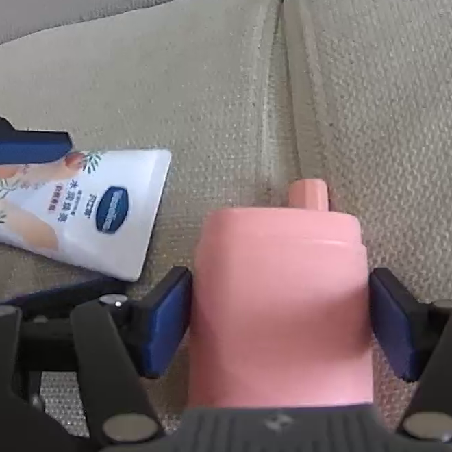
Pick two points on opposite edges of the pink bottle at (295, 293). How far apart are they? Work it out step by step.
Real size ≈ 4.5 cm
Endpoints: (193, 295), (367, 292)
Size in the image = sqrt((367 - 193)^2 + (295 - 292)^2) = 174 px
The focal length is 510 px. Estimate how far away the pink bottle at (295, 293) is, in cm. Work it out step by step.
Depth = focal length * real size / size in the image = 510 * 4.5 / 174 = 13.2 cm
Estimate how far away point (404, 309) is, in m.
0.102
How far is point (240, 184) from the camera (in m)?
0.195
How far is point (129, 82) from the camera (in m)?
0.244
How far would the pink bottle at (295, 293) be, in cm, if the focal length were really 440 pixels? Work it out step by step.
Depth = focal length * real size / size in the image = 440 * 4.5 / 174 = 11.4 cm
